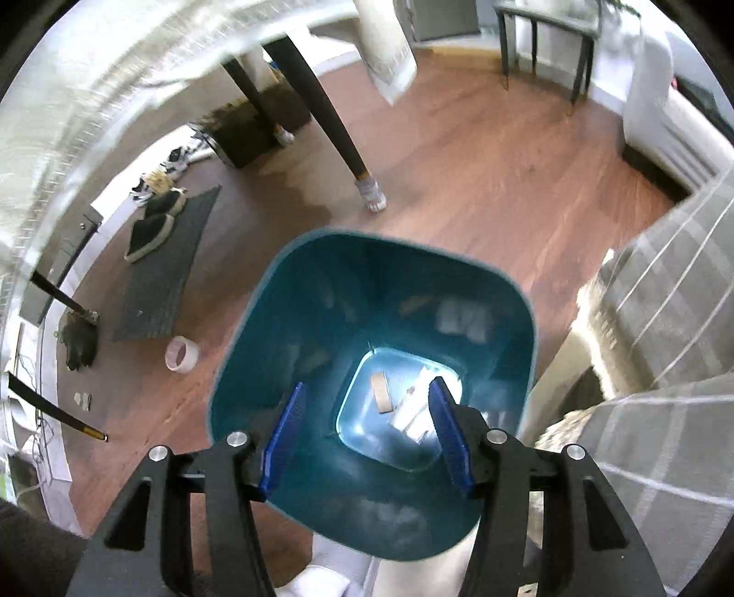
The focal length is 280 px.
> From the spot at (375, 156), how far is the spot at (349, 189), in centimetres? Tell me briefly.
The distance separating the spot at (375, 156) and the spot at (349, 189) is roughly 14.9 cm.
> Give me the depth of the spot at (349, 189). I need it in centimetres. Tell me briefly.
Looking through the camera, the spot at (349, 189) is about 67.7 cm away.
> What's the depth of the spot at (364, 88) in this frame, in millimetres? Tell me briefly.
The spot at (364, 88) appears at a camera distance of 983 mm.
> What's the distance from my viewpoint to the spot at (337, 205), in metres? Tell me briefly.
The spot at (337, 205) sits 0.659 m from the camera.
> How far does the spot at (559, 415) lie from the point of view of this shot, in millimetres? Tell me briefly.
The camera is separated from the spot at (559, 415) by 265 mm.
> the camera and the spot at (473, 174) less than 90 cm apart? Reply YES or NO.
YES
